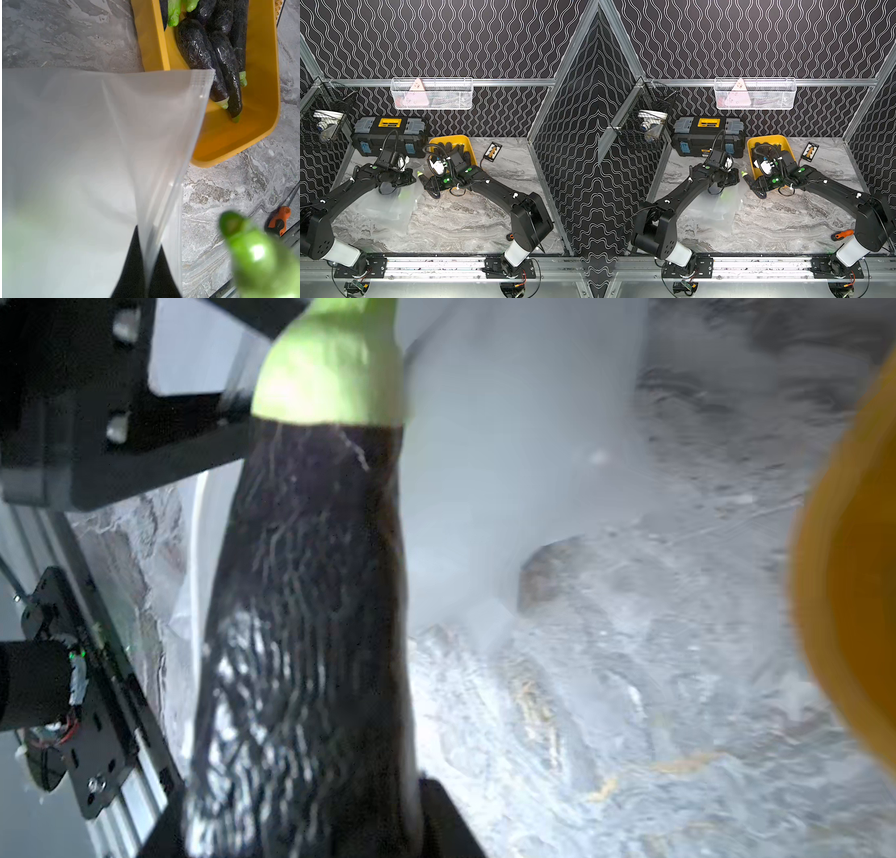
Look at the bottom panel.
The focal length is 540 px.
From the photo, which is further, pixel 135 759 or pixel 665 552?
pixel 135 759

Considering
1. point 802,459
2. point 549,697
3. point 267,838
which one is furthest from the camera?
point 549,697

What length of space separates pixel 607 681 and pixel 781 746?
0.176 ft

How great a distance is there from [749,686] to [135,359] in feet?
0.727

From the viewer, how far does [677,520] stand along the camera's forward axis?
0.234 metres

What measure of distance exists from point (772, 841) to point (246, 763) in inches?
8.18

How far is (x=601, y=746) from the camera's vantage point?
0.794 ft

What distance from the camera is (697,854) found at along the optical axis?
229 millimetres

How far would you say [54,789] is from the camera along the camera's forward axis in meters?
0.397

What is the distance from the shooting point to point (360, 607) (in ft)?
0.239

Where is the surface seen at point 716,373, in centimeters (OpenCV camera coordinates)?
(9.9, -7.5, 23.0)

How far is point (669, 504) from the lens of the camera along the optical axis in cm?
23.5

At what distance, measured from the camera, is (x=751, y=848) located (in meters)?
0.224

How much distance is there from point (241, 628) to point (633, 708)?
19.6 cm

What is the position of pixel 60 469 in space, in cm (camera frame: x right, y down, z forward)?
(-8.8, -2.2, 10.5)

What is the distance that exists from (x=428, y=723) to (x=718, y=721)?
4.45 inches

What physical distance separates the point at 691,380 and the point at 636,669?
10.8cm

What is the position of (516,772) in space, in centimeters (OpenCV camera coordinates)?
(2.4, 7.5, 25.5)

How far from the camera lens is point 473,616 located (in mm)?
265

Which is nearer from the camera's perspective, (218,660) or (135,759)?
(218,660)

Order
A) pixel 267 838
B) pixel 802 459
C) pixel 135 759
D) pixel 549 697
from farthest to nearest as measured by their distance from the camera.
pixel 135 759 > pixel 549 697 > pixel 802 459 > pixel 267 838

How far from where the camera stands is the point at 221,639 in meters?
0.071

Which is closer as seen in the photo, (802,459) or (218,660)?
(218,660)
